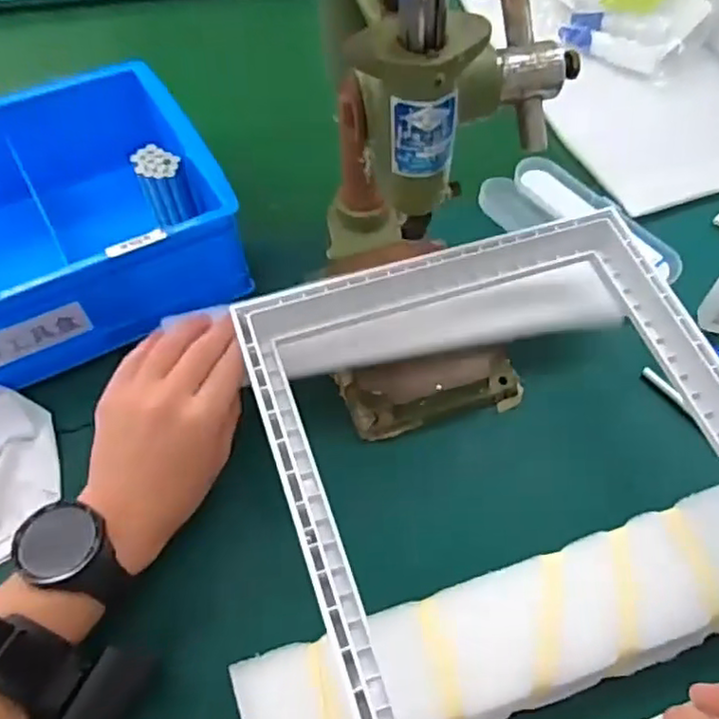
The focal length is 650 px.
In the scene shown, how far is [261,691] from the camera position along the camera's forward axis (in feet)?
1.133

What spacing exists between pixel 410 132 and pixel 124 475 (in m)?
0.249

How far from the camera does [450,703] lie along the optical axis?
33.5cm

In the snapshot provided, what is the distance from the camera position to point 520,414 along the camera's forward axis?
47.7 cm

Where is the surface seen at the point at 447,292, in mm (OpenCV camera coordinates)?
(63, -43, 451)

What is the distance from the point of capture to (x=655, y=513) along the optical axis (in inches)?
15.46

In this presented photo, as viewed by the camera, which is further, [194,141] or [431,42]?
[194,141]

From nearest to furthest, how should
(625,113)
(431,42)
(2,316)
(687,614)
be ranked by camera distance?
(431,42)
(687,614)
(2,316)
(625,113)

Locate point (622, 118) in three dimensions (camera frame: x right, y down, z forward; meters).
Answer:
(0.270, -0.239, 0.667)

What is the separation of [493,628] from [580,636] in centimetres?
5.1

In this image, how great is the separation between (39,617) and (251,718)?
0.414 ft

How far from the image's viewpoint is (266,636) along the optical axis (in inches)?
16.49

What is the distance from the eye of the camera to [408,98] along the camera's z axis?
33.1 cm

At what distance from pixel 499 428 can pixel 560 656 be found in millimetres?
176

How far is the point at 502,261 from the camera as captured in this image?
45.1cm

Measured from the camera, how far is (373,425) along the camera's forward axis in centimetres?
46.7

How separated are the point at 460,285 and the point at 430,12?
182mm

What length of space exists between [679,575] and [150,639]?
32.4 cm

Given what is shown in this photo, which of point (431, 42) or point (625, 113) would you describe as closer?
point (431, 42)

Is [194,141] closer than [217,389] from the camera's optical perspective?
No

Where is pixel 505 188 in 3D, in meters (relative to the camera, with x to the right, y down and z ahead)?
(0.131, -0.145, 0.580)

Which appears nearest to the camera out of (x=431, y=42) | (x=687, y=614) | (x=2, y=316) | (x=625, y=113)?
(x=431, y=42)

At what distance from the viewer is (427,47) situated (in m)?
0.316
